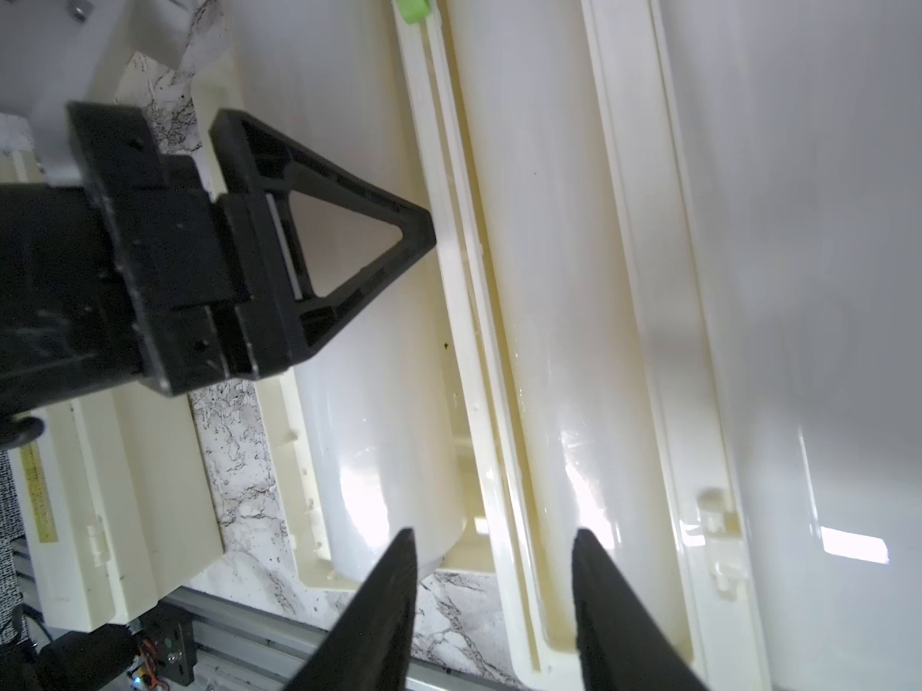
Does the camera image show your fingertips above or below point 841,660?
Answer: Above.
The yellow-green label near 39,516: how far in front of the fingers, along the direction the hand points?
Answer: 6 in.
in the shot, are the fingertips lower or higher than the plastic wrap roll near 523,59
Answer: Lower.
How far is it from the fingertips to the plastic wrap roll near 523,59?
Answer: 6 in.
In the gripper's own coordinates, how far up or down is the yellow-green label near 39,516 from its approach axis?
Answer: Down 6 in.
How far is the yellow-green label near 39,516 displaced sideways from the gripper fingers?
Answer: Left 14 in.
